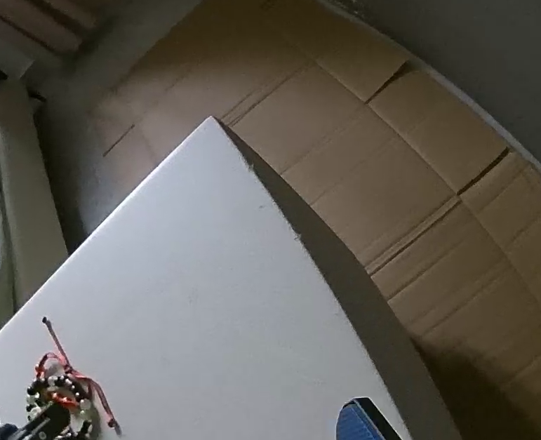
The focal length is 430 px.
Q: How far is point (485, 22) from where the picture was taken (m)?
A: 0.46 metres
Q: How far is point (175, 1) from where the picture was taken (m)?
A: 1.20 metres
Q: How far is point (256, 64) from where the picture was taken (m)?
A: 0.93 metres
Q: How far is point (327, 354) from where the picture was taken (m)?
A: 0.19 metres
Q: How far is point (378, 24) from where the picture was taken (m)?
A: 0.78 metres
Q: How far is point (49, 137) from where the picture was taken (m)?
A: 1.28 metres
